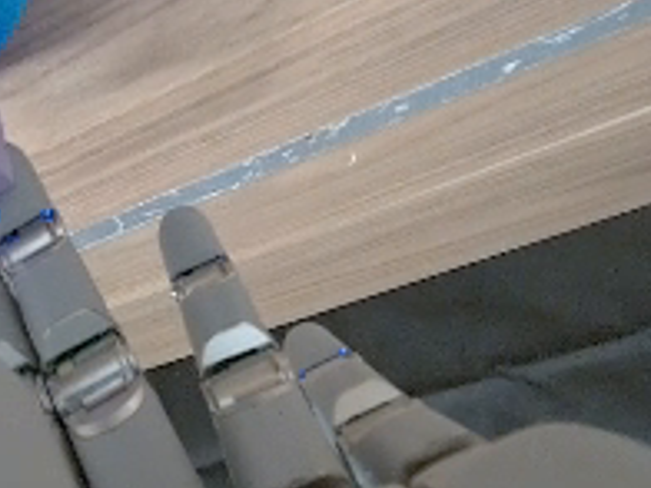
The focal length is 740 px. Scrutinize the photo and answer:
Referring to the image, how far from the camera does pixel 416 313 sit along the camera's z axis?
1.777 ft

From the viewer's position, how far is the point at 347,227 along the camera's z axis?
1.329 feet

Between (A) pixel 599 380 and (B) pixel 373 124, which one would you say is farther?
(A) pixel 599 380

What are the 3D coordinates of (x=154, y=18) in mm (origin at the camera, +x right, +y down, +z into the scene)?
(-47, -56, 204)

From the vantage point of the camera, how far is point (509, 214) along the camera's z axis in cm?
47.5

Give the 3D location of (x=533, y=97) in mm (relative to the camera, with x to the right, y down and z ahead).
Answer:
(73, -50, 340)

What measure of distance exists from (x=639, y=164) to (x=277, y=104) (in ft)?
0.86

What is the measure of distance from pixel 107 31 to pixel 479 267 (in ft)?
1.26

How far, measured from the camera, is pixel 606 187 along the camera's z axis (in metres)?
0.49

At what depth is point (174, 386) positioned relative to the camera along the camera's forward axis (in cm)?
55.4

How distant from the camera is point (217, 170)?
11.64 inches

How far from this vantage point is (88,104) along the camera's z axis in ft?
0.74

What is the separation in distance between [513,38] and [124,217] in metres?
0.15

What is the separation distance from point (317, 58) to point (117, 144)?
0.224 ft

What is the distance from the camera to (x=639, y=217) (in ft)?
1.80

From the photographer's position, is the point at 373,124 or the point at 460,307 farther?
the point at 460,307

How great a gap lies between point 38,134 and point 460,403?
0.37 metres

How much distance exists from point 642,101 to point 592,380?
0.635ft

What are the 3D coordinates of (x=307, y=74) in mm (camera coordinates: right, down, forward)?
(-9, -50, 259)

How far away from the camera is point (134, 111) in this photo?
0.24 m
